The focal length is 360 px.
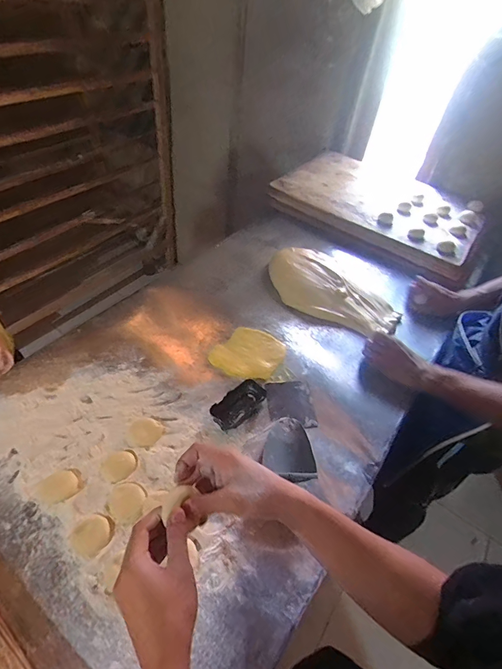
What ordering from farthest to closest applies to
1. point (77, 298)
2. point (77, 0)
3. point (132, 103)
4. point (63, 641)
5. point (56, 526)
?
point (77, 298), point (132, 103), point (77, 0), point (56, 526), point (63, 641)

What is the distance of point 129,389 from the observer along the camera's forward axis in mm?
675

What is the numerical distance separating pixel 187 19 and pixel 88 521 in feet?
5.445

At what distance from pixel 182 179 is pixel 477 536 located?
2.159 metres

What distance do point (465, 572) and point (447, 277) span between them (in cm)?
82.1

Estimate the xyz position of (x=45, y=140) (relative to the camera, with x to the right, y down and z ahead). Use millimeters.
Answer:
(-810, -766, 1419)

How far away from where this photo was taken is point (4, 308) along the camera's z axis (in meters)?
1.687

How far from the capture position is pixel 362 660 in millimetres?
961

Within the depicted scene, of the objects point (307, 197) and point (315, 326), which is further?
point (307, 197)

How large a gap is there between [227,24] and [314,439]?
1.444m

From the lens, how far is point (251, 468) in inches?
16.45

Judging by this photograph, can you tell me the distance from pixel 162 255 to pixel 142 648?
2.128 m

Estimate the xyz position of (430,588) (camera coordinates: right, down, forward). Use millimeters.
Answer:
(195, 276, 391)

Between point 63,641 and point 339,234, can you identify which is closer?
point 63,641

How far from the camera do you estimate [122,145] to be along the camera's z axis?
186.0 centimetres

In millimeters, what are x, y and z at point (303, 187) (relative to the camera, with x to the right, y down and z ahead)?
(168, -469, 1149)

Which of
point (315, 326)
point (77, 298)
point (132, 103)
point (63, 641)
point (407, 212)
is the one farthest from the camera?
point (77, 298)

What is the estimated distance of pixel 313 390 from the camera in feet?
2.338

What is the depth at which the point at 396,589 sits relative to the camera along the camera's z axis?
391 millimetres

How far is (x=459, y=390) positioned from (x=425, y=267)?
19.77 inches

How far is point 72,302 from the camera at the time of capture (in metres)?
1.993

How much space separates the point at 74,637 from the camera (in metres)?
0.439

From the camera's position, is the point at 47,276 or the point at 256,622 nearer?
the point at 256,622
